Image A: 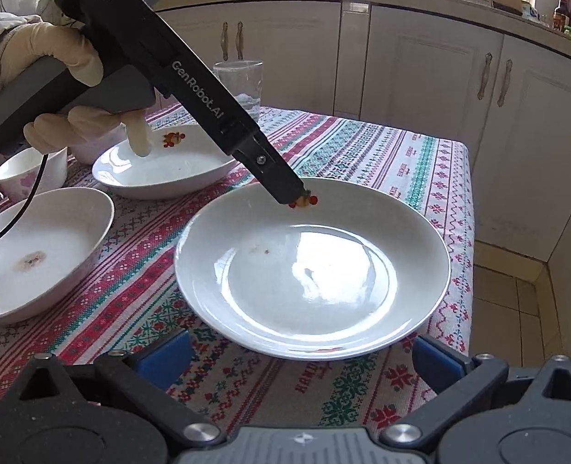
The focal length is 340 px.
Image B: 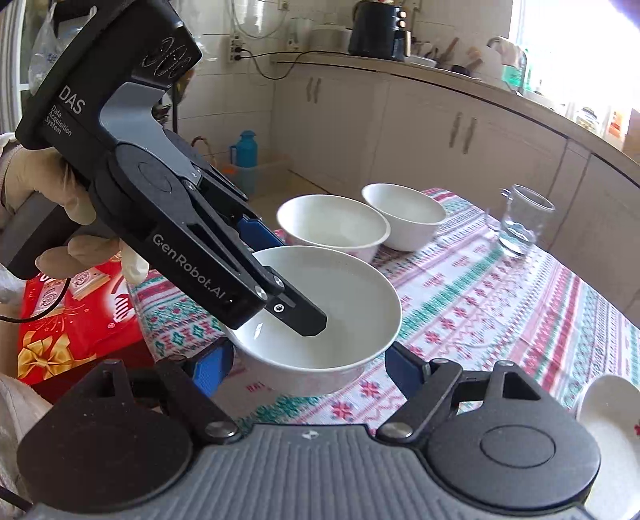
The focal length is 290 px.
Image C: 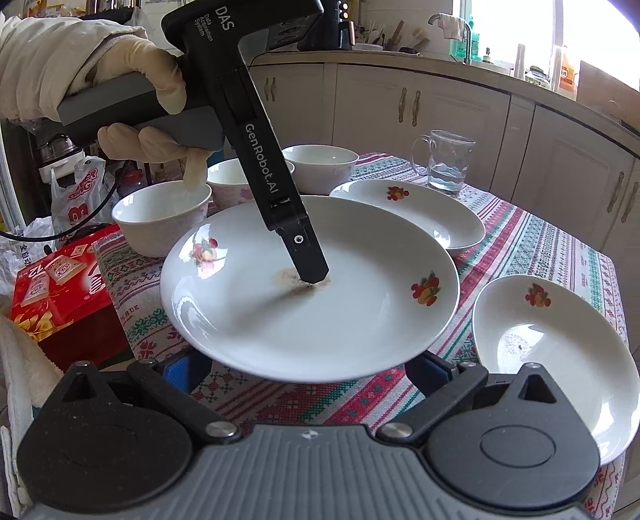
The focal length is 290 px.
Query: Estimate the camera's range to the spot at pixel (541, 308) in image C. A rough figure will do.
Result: It's about 21 cm away.
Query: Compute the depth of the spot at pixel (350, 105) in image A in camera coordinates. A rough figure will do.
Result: 101 cm.
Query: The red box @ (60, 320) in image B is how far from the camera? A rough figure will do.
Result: It's about 34 cm away.
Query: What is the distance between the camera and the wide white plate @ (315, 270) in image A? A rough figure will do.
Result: Around 24 cm.
